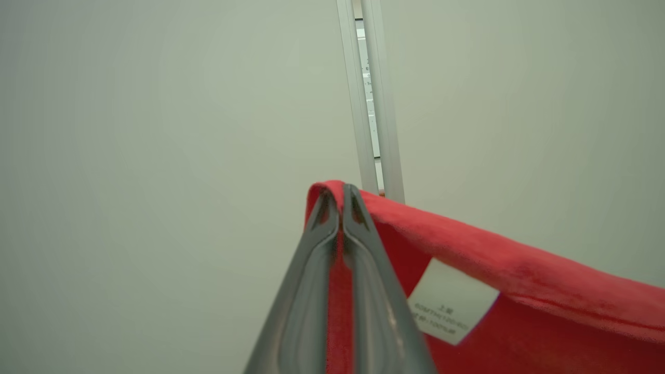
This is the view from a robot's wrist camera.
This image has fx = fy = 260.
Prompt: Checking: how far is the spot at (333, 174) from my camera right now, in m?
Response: 0.476

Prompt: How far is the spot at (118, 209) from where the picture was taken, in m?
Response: 0.439

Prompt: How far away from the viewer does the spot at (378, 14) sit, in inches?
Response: 18.0

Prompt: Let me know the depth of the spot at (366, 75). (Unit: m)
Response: 0.465

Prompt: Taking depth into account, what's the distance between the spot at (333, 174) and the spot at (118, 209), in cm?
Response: 39.2

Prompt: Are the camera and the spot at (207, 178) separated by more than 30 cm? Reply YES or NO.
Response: YES

